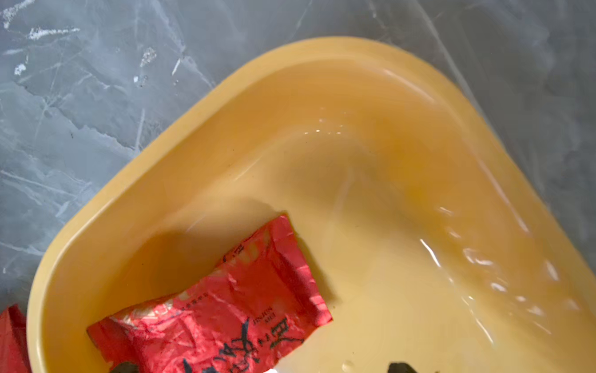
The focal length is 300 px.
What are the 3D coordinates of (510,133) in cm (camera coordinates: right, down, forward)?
(9.8, -2.2, 15.8)

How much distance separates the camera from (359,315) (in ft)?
0.504

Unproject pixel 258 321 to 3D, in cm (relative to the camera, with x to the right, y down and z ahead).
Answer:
(-1.7, 5.3, 12.1)

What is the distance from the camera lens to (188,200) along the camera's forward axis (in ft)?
0.466

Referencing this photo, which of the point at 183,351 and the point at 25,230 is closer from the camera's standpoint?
the point at 183,351

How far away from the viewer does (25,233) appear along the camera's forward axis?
15.5cm

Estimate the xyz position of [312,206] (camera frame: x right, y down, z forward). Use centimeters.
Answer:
(0.7, 0.9, 15.2)

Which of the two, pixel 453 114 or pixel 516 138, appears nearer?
pixel 453 114

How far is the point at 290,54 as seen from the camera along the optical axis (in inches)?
3.52

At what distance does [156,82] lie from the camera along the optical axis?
0.508 ft

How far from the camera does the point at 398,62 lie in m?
0.090

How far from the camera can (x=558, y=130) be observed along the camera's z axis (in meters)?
0.159

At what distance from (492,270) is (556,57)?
0.324 ft

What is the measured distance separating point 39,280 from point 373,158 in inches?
5.66

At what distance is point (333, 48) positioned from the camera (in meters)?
0.090

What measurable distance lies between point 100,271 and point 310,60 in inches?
4.31

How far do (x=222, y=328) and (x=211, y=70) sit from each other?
118mm

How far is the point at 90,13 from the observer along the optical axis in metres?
0.153

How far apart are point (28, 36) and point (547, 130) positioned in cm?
27.0

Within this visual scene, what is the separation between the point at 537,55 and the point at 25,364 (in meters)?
0.289

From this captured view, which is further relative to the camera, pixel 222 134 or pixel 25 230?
pixel 25 230
